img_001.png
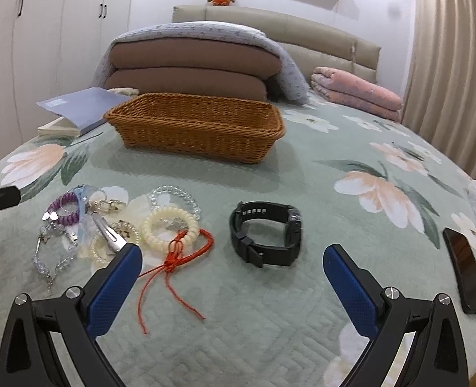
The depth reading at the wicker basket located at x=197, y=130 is 11.1 inches.
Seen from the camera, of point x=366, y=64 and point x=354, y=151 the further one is point x=366, y=64.
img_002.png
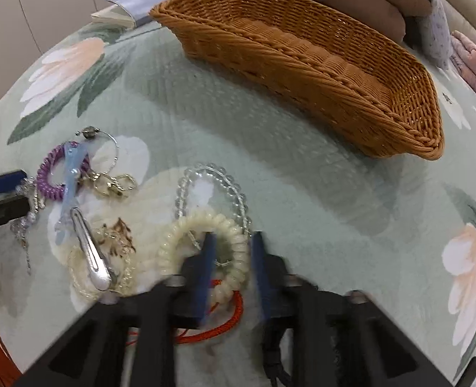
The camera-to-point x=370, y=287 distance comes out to 5.1 inches.
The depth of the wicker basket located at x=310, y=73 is 4.6 inches.
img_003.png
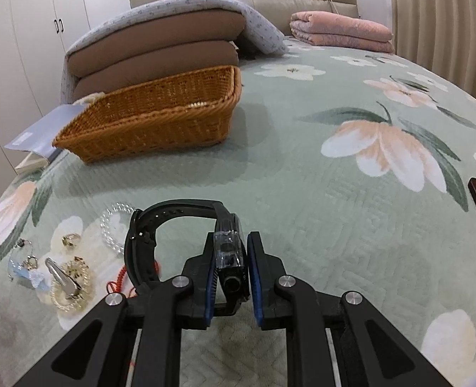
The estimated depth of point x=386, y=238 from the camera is 6.0 inches.
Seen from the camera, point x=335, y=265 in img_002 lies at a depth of 5.3 inches.
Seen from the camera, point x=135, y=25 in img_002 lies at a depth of 9.1 inches.
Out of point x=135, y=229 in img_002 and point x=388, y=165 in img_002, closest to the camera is point x=135, y=229 in img_002.
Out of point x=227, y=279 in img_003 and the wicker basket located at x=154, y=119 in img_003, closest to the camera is point x=227, y=279 in img_003.
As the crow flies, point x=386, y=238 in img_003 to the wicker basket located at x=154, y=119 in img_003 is 10.0 inches.
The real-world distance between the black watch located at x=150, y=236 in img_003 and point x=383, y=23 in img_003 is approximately 101.9 inches.
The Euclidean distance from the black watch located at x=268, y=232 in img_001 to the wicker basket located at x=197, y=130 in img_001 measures 6.4 inches.
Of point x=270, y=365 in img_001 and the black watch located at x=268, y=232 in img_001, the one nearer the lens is point x=270, y=365 in img_001.
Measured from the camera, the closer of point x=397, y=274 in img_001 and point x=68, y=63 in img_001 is point x=397, y=274 in img_001.
